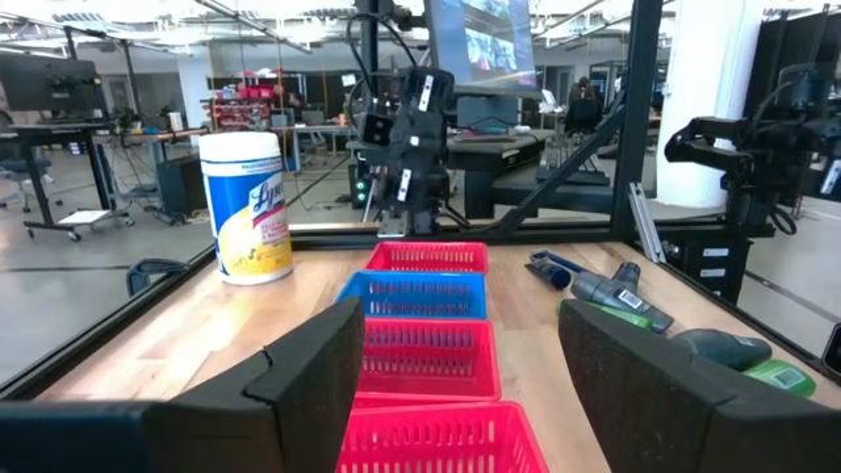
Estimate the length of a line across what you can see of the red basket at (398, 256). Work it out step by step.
True span ~ 13.7 cm
Opposite edges: (372, 256), (487, 258)
Span in the image = sqrt((487 - 372)**2 + (258 - 256)**2) = 115 px
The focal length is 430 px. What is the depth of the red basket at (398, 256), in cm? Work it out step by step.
Depth = focal length * true span / span in the image = 430 * 13.7 / 115 = 51.2 cm
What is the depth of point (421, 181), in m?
0.587
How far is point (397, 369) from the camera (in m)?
0.398
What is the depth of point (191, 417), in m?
0.041
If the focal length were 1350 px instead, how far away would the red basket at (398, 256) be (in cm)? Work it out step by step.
Depth = focal length * true span / span in the image = 1350 * 13.7 / 115 = 160.8 cm
